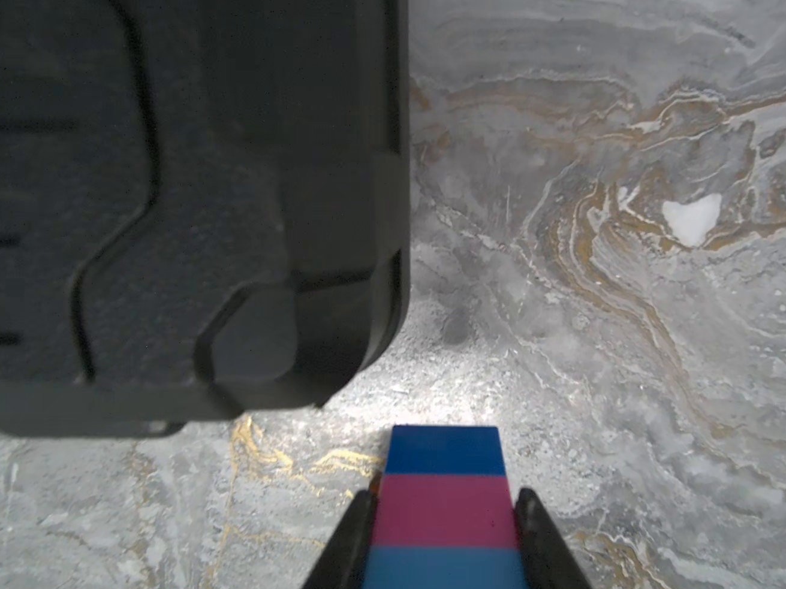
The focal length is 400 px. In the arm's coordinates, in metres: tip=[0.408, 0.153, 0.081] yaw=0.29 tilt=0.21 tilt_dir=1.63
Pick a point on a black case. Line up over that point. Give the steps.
Black case: pixel (151, 136)
Where the gripper would land: (443, 370)
Offset right in the image: about -0.049 m
Offset up in the image: about 0.077 m
Image right, in the arm's axes = (cos(yaw), sin(yaw)) = (cos(0.29), sin(0.29)) = (0.958, 0.286)
Image up, in the arm's axes = (-sin(yaw), cos(yaw)) = (-0.286, 0.958)
Move = offset right * image right + offset up * image up = -0.049 * (0.958, 0.286) + 0.077 * (-0.286, 0.958) = (-0.069, 0.060) m
New position = tip + move = (0.408, 0.153) + (-0.069, 0.060) = (0.339, 0.213) m
Length of the move = sqrt((-0.069)^2 + 0.060^2) = 0.091 m
Already lined up (within 0.02 m)? 0.091 >= 0.02, so no
